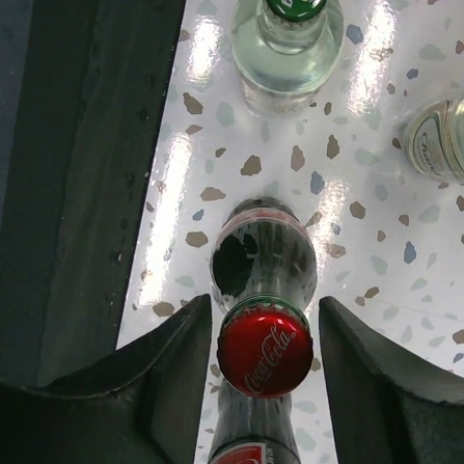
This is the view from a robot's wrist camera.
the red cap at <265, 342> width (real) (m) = 0.027
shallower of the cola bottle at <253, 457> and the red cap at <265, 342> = red cap
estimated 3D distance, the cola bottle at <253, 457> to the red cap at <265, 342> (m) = 0.159
